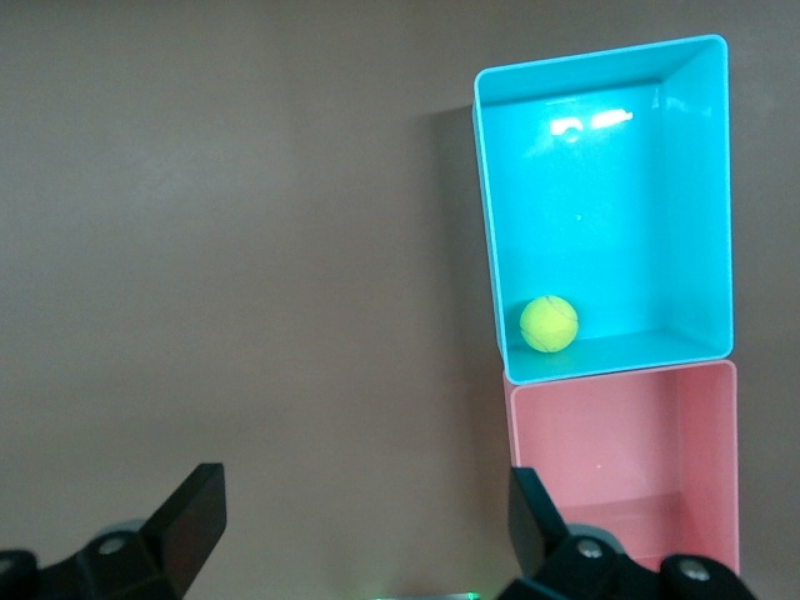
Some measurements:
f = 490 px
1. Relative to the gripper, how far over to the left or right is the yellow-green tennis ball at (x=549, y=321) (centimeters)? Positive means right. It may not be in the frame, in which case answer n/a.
+18.0
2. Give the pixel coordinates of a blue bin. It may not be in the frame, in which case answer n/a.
(x=486, y=199)
